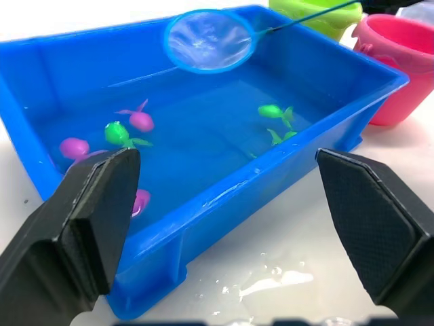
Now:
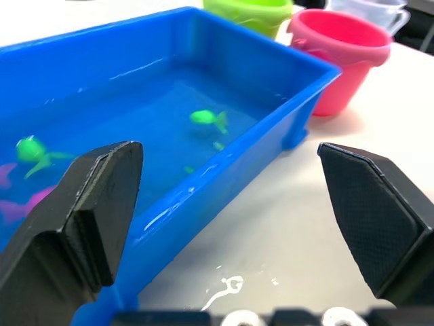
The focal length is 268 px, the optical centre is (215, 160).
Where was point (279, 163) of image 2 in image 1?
hidden
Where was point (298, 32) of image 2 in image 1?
[364, 36]
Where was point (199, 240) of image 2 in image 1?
[246, 226]
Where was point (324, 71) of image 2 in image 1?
[389, 78]
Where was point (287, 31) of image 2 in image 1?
[353, 35]
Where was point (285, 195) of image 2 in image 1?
hidden
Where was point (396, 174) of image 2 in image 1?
on the gripper
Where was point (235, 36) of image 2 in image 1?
[299, 37]
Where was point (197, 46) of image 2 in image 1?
[260, 44]
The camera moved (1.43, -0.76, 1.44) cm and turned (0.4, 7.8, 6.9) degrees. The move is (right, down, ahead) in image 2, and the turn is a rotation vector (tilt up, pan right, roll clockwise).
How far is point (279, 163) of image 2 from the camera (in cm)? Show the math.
In image 1: hidden, so can't triangulate
Depth by eye ≈ 26.8 cm
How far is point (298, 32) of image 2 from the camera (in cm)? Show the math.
In image 1: (364, 36)
Lens distortion: small
Without the rotation = (364, 36) rotated by (-0.4, -7.8, -6.9) degrees = (305, 32)
Shift in x = 305 − 298 = 7 px, too small to triangulate
Depth by eye ≈ 29.6 cm
